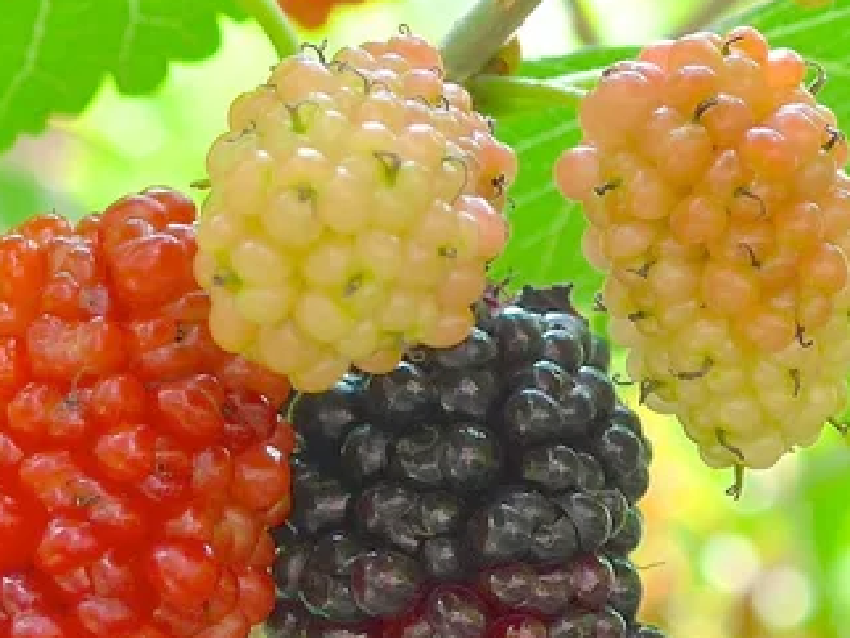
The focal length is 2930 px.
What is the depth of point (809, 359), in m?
0.120
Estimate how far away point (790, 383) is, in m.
0.119
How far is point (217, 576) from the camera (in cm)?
11.9
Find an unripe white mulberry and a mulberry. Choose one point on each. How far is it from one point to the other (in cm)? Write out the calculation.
Unripe white mulberry: pixel (724, 238), depth ≈ 11.9 cm
Mulberry: pixel (56, 528), depth ≈ 11.8 cm
Difference across the image ≈ 2.9 cm
Depth difference = 11.9 − 11.8 = 0.1 cm
Distance = √(difference across the image² + depth difference²) = √(2.9² + 0.1²) = 2.9 cm
